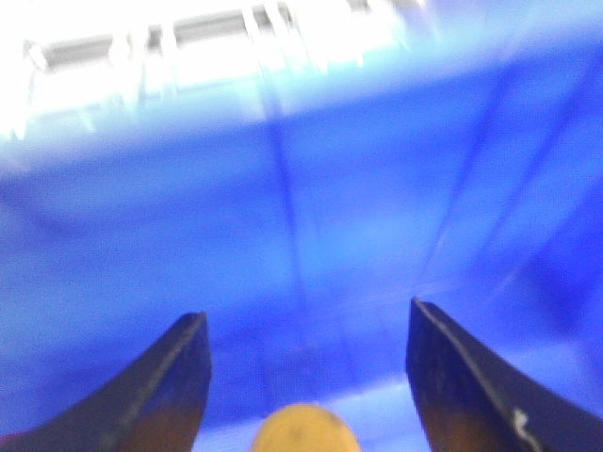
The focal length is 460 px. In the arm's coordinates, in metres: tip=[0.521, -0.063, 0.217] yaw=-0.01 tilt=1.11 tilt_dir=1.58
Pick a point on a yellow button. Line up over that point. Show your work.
Yellow button: at (302, 427)
Going straight down, the gripper lands at: (323, 442)
Gap right in the image: about -0.007 m
Gap up in the image: about 0.006 m
Image right, in the arm's axes = (cos(yaw), sin(yaw)) = (cos(-0.01), sin(-0.01)) = (1.000, -0.010)
Image up, in the arm's axes = (-sin(yaw), cos(yaw)) = (0.010, 1.000)
Move = gap right * image right + gap up * image up = -0.007 * (1.000, -0.010) + 0.006 * (0.010, 1.000) = (-0.007, 0.006) m
Target = tip + move = (0.521, -0.063) + (-0.007, 0.006) = (0.514, -0.057) m
Distance to move = sqrt((-0.007)^2 + 0.006^2) = 0.009 m
Lined up already (within 0.02 m)? 0.009 < 0.02, so yes
